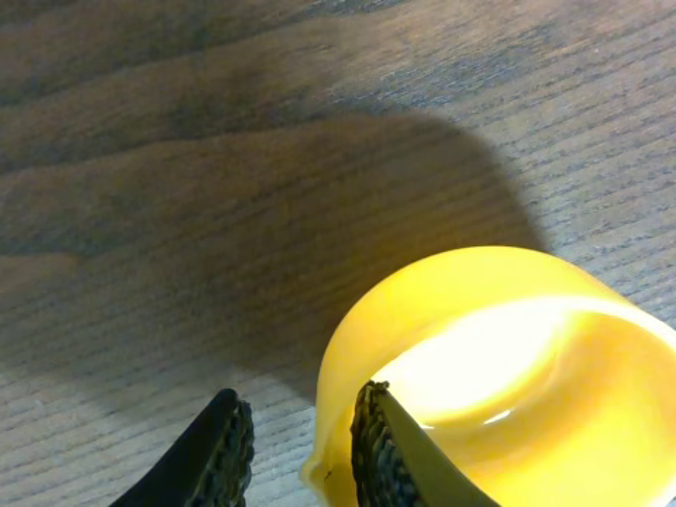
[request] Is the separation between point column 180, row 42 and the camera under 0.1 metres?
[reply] yes
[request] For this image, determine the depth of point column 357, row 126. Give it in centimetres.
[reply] approx. 9.1 centimetres
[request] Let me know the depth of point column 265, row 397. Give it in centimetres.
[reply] approx. 10.5 centimetres
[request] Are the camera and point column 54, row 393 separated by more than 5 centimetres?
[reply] yes
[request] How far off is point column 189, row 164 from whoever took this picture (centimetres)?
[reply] approx. 8.9 centimetres
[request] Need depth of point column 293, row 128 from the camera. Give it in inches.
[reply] approx. 3.5 inches
